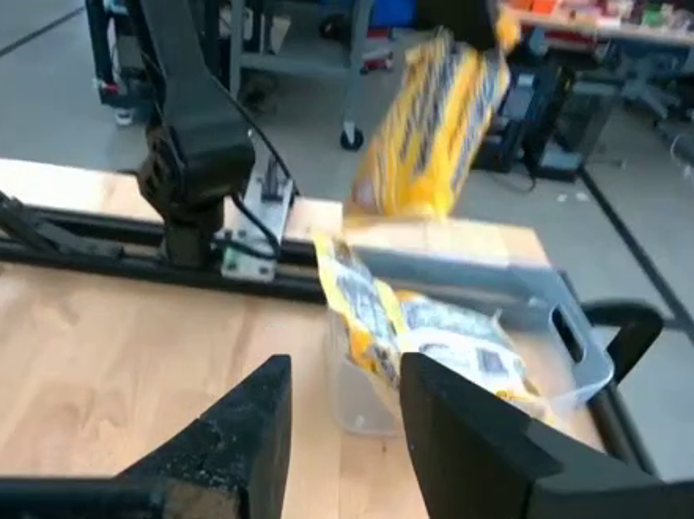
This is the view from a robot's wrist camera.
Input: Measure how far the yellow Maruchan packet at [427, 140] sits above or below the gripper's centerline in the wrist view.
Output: Up by 0.033 m
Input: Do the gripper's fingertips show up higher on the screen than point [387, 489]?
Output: Yes
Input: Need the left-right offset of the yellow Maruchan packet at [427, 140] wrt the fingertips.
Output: Right by 0.063 m
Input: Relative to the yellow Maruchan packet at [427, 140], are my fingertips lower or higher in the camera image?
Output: Lower
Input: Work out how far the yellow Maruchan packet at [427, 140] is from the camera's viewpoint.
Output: Approx. 0.281 m
